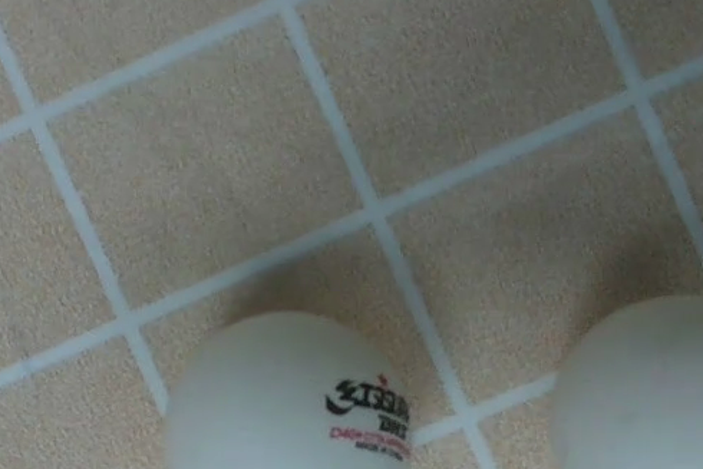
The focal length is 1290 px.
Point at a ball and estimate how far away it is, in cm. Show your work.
Pixel: (286, 405)
Edge pixels: (167, 438), (408, 438)
Size in pixels = 408 - 167 = 241 px
Actual size ≈ 3.8 cm
Depth = focal length × actual size / size in pixels = 1290 × 3.8 / 241 = 20.3 cm
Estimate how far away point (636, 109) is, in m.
0.223
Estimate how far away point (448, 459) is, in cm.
23.1
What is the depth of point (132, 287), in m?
0.233
